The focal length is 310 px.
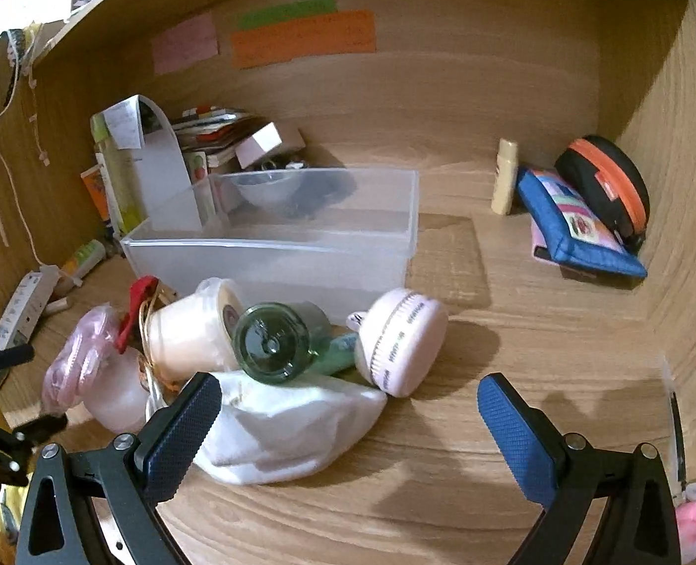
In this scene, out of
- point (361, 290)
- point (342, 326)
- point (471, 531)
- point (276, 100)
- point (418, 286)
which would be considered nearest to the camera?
point (471, 531)

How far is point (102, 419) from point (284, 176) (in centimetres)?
29.9

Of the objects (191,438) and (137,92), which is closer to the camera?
(191,438)

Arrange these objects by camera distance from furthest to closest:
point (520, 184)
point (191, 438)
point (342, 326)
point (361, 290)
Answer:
point (520, 184), point (342, 326), point (361, 290), point (191, 438)

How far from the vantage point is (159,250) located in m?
0.225

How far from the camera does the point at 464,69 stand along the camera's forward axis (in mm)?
300

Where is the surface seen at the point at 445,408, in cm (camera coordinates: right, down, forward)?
(6.0, 7.7, 17.1)

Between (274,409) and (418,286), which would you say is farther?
(418,286)

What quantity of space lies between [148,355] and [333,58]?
0.400m

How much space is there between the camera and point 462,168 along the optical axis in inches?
15.16

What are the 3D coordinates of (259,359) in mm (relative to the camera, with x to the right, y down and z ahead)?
(-43, 36, 139)

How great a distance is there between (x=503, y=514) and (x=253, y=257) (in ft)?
0.745

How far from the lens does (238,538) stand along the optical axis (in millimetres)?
111

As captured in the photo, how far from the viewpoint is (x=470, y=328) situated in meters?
0.222

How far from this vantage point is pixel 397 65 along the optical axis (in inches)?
12.59

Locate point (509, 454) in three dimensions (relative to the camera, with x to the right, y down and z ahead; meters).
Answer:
(0.050, 0.053, 0.075)

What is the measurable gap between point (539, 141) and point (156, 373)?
19.19 inches

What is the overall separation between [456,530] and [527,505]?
43 mm

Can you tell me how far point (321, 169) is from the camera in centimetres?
31.6

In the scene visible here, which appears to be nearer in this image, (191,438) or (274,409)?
(191,438)

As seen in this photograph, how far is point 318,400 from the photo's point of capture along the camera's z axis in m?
0.135

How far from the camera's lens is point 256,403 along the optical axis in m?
0.134

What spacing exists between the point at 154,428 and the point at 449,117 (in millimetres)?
426
